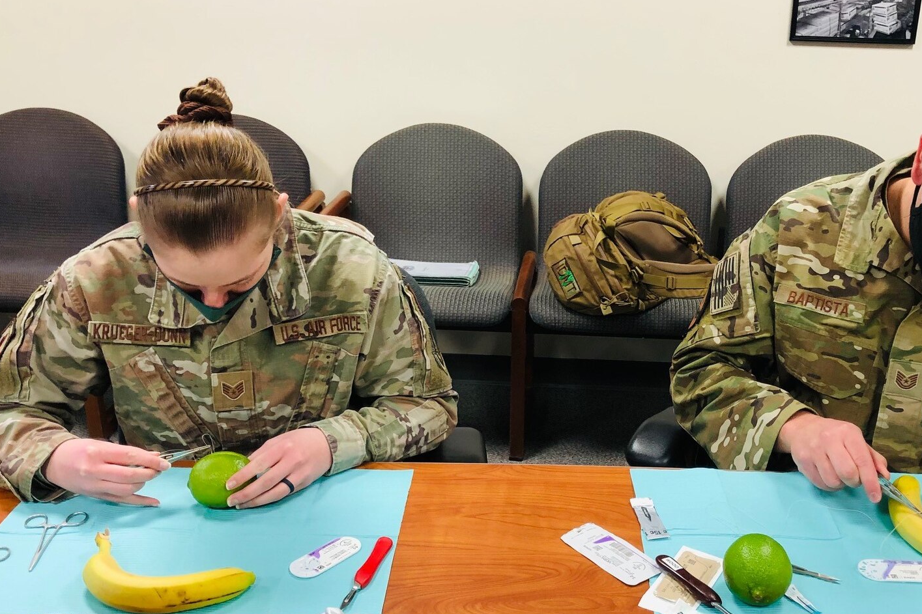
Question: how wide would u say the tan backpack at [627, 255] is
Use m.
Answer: 0.32

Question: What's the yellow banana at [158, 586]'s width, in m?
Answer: 0.04

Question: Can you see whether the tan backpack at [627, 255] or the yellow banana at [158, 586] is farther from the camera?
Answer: tan backpack

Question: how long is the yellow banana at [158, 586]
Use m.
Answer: 0.18

